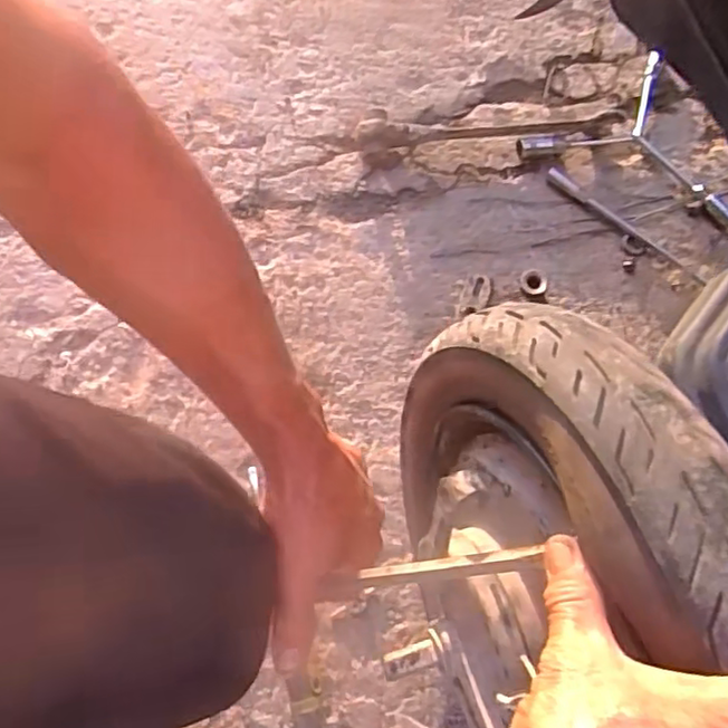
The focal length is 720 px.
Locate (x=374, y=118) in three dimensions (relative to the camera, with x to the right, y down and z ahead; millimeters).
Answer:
(11, -256, 752)

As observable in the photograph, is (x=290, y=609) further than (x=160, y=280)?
Yes

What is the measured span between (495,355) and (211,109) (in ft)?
1.76

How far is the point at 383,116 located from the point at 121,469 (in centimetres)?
50.1

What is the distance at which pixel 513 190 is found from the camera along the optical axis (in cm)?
76.1

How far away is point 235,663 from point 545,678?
196mm

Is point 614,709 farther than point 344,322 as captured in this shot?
No

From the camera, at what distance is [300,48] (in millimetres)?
818

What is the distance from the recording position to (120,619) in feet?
1.31

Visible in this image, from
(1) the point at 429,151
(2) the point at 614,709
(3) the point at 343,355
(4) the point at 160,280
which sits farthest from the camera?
(1) the point at 429,151

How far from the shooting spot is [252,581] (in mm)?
421

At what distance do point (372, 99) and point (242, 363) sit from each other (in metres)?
0.51

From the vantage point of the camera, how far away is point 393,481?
653 mm

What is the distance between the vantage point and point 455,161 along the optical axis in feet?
2.54

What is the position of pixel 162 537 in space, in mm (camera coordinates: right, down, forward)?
(-114, 98, 409)

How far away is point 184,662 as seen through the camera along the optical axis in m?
0.40

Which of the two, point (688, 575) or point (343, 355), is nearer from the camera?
point (688, 575)

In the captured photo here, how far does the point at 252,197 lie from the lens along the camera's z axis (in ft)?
2.45

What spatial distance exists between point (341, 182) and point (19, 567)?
506 mm

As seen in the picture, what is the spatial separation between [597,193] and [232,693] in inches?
23.89

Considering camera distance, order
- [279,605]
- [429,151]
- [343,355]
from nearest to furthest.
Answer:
1. [279,605]
2. [343,355]
3. [429,151]

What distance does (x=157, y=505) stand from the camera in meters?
0.41

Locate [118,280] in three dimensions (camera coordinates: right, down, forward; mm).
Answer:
(-114, -39, 334)
